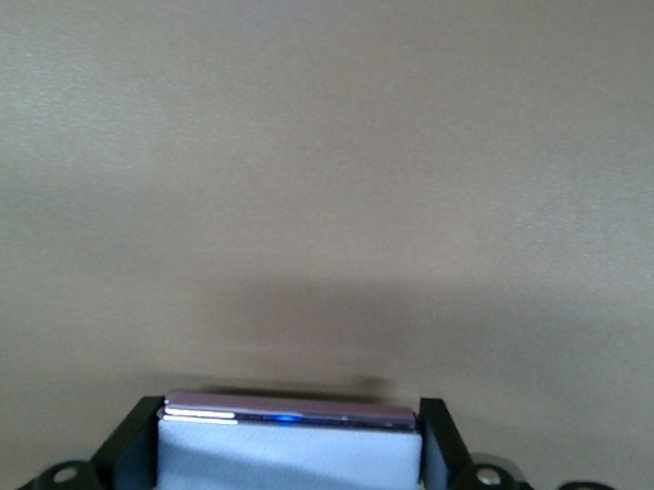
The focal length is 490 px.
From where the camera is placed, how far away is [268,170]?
0.159 metres

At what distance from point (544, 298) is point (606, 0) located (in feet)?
0.337

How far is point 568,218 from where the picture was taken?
0.165m

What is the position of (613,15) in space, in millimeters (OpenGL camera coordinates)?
(97, 77, -163)

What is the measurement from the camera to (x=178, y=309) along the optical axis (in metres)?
0.159

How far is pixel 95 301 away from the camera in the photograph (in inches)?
6.22

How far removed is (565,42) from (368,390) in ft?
0.439

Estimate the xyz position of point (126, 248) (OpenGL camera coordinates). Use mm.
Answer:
(-64, -1, -158)

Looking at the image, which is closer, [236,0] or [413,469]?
[413,469]

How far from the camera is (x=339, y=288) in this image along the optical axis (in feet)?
0.531

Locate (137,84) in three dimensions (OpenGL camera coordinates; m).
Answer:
(-0.060, 0.051, -0.155)

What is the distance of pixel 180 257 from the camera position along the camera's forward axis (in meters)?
0.159

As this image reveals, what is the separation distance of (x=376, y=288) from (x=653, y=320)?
0.098m

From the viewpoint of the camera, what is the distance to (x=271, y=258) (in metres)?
0.160

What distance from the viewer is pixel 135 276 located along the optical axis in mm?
158

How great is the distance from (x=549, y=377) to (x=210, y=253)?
4.79 inches

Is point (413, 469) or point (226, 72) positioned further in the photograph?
point (226, 72)

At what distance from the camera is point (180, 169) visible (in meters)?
0.157

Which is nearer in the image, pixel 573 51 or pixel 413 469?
pixel 413 469

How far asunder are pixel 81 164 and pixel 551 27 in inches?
6.31

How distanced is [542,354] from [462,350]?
1.10 inches
